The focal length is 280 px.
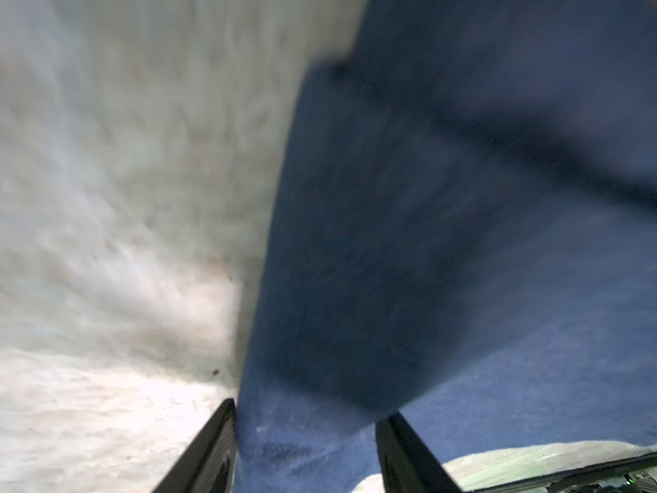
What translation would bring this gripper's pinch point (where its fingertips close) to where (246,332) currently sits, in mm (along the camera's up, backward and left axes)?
(27, 12, 18)

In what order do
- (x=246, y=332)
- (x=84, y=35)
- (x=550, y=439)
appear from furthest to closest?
(x=550, y=439) > (x=246, y=332) > (x=84, y=35)

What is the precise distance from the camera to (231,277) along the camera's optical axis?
6.8 centimetres

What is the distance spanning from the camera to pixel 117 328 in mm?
69

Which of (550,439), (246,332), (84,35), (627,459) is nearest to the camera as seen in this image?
(84,35)

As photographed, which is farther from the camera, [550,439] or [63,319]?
[550,439]

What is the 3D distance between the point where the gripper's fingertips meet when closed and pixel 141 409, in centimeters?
6.1

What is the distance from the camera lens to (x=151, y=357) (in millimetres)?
79

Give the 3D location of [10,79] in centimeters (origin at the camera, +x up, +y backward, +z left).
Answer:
(2.3, -3.7, 4.6)

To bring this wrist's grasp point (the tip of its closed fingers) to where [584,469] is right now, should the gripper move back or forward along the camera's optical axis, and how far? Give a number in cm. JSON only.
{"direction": "forward", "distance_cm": 31.6}

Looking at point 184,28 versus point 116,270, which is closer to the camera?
point 184,28

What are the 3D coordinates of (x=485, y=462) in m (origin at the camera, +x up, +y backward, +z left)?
(-0.178, -0.252, -0.137)

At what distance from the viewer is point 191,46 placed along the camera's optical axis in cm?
3.9

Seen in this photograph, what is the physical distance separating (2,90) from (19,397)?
0.091 meters

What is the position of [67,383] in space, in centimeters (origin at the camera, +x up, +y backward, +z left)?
(-3.9, -7.8, 8.0)

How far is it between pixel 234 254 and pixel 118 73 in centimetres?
3.7

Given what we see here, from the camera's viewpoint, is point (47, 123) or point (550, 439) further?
point (550, 439)

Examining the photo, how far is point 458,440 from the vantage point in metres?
0.163

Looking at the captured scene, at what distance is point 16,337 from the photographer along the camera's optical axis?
64 millimetres

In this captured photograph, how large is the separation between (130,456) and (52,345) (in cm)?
8.0

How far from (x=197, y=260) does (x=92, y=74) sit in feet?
0.118

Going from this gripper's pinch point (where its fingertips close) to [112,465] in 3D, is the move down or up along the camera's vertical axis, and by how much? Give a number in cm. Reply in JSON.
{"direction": "down", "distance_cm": 4.1}

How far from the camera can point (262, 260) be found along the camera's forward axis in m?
0.067

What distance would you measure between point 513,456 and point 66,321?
0.338 metres

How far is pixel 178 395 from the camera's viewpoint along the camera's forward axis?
95mm

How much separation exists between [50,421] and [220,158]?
112 millimetres

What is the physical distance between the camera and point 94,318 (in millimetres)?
66
